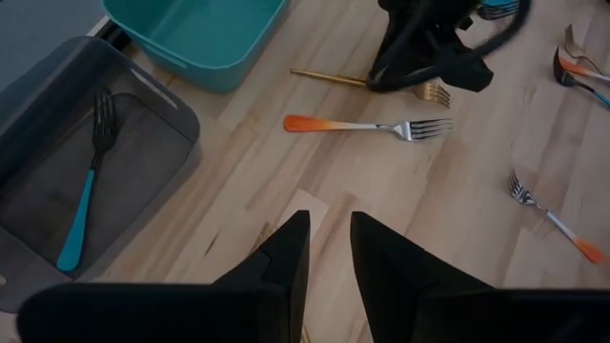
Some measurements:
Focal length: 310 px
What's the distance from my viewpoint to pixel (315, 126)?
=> 36.8 cm
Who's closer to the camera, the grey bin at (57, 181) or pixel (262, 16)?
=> the grey bin at (57, 181)
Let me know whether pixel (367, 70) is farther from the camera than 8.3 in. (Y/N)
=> Y
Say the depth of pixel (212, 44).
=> 36.3 cm
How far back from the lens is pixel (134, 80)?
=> 33.6 cm
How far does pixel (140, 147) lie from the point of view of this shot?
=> 32.7 cm
